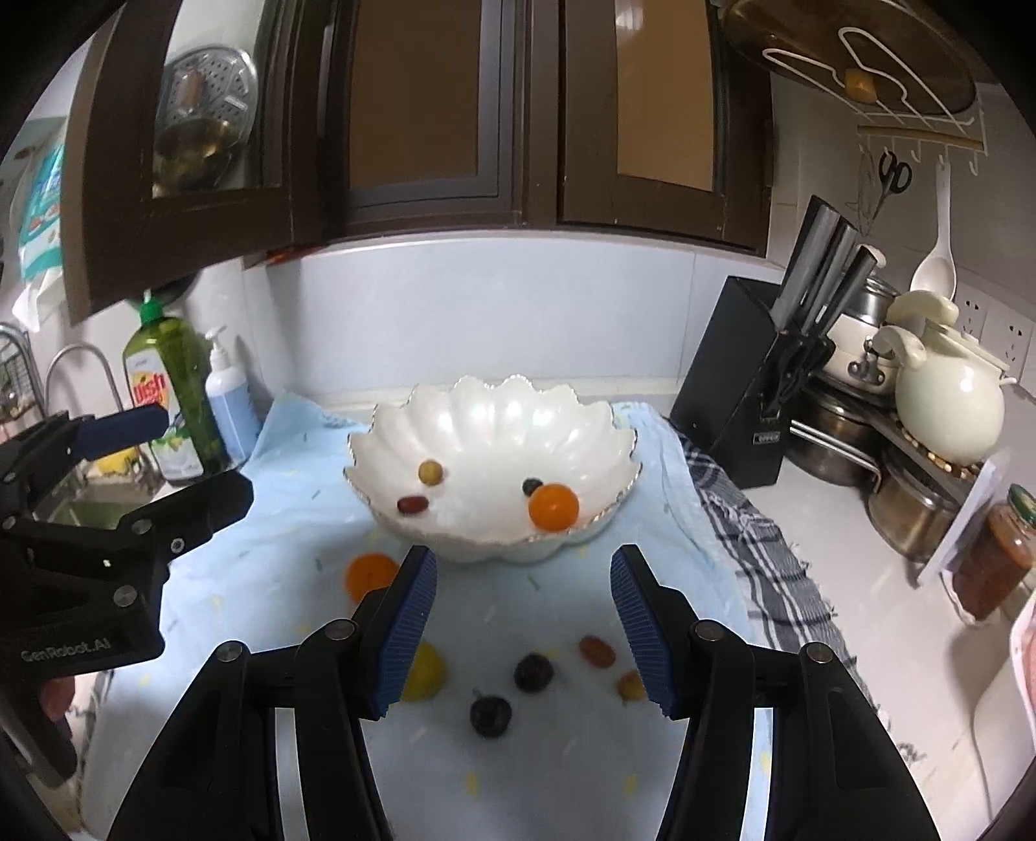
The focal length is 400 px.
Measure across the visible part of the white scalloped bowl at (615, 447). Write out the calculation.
Real size ~ 26.6 cm
Edges: (344, 470), (640, 467)
Apparent size = sqrt((640 - 344)**2 + (470 - 467)**2) = 296 px
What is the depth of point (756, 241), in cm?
50.9
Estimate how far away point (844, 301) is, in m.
0.275
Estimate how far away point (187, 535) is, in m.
0.086
